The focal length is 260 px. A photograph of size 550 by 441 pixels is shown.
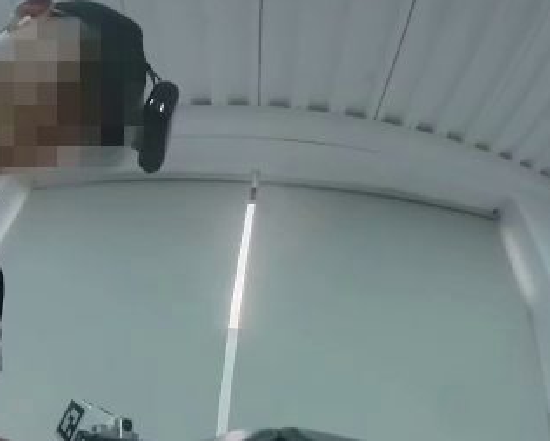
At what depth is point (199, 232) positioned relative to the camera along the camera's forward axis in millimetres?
1394

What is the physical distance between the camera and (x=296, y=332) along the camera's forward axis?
1040mm

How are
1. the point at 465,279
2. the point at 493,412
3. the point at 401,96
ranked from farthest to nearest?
the point at 401,96, the point at 465,279, the point at 493,412

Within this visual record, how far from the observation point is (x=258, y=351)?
0.981 m

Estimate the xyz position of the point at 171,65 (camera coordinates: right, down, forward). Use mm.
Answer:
(-588, -927, 1495)

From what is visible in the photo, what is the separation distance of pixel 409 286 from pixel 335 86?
1198 millimetres

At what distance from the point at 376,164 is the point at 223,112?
0.969 meters

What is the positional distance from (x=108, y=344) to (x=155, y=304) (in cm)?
28.2

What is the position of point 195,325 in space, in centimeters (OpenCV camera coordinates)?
(-34.9, 43.6, 105.2)

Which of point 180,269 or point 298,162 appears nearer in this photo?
point 180,269

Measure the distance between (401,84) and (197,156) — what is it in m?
1.262

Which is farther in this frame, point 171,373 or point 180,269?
point 180,269

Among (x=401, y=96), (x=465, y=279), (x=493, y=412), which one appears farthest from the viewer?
(x=401, y=96)

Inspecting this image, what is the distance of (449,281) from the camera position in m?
1.245

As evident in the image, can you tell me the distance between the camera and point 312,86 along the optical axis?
155.6 cm

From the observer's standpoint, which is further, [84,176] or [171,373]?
[84,176]

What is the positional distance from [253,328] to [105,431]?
84.4 centimetres

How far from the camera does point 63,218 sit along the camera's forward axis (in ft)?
4.872

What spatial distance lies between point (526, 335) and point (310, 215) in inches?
56.09

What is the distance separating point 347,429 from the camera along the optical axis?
30.21 inches

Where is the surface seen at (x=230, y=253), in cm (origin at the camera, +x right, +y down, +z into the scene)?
(-22.1, 15.9, 130.8)

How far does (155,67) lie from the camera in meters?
1.498

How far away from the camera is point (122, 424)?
26.6 centimetres
